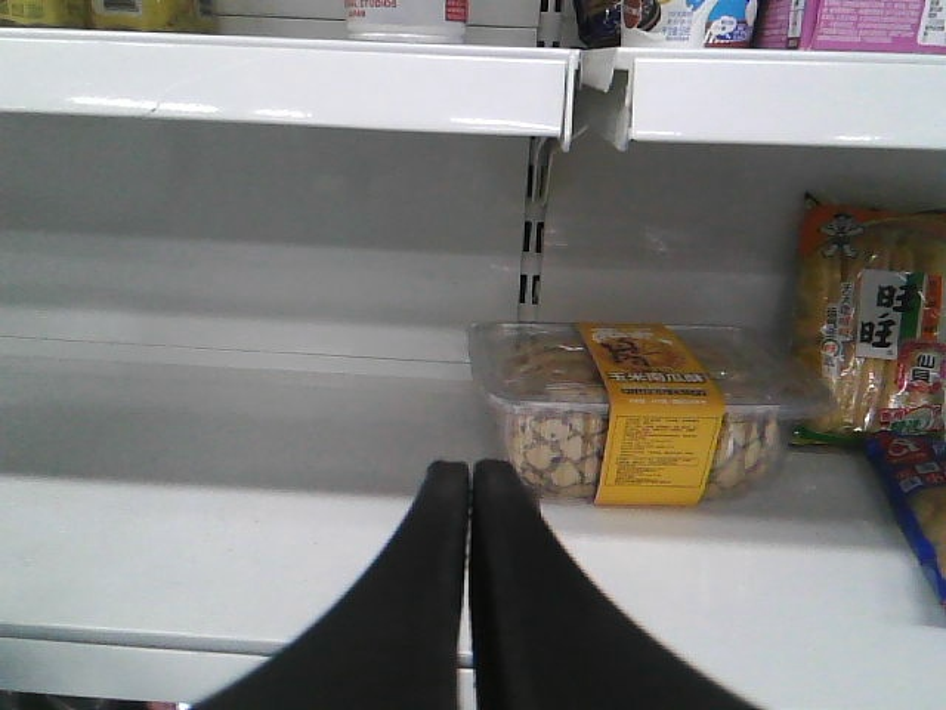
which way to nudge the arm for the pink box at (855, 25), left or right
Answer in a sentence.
Relative to the end effector, the pink box at (855, 25) falls on the right.
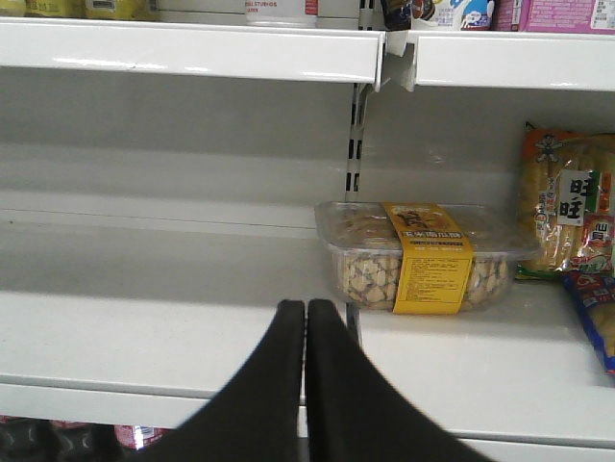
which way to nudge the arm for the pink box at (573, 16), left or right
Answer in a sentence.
Relative to the end effector, the pink box at (573, 16) falls on the right.
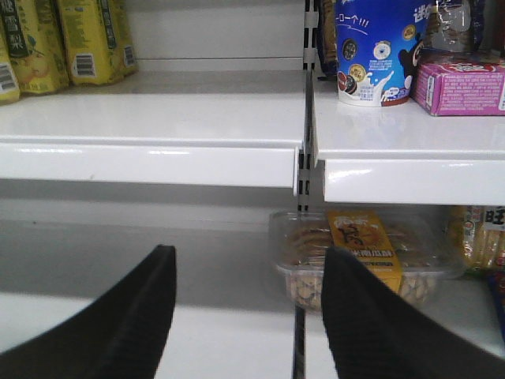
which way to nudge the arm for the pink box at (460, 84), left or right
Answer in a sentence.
Relative to the end effector, the pink box at (460, 84) falls on the right.
